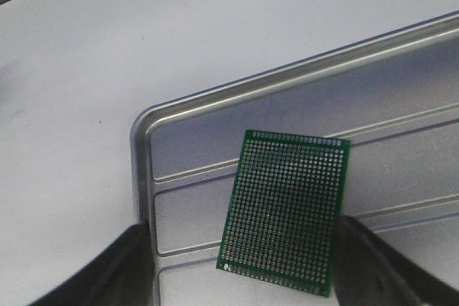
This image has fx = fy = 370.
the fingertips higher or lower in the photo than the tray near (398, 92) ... lower
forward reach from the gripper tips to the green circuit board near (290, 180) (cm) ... 8.9
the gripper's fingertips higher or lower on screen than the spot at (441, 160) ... lower
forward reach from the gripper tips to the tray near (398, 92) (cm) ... 10.3
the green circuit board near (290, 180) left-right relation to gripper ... right
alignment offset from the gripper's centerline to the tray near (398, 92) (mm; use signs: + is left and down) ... (-85, -26)
